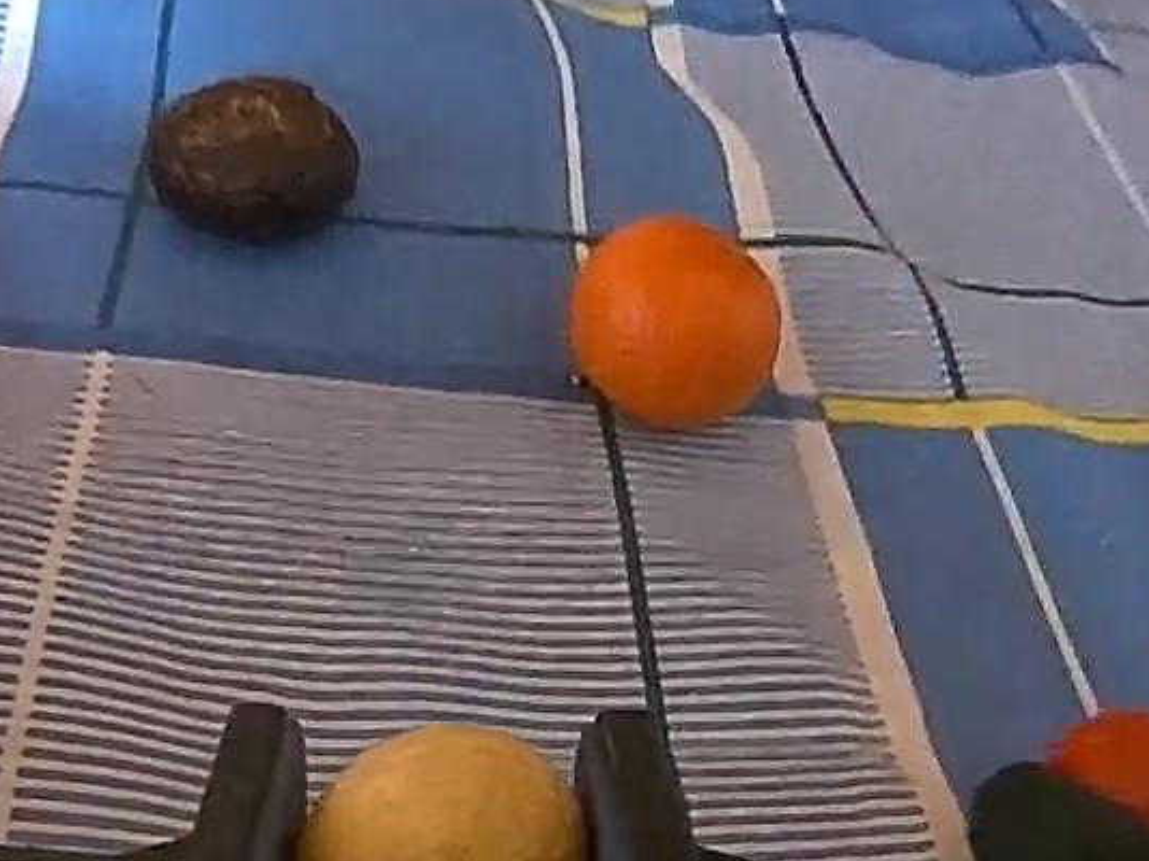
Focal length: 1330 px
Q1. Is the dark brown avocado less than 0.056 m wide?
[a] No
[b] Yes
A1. b

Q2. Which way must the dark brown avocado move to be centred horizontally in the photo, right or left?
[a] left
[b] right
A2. b

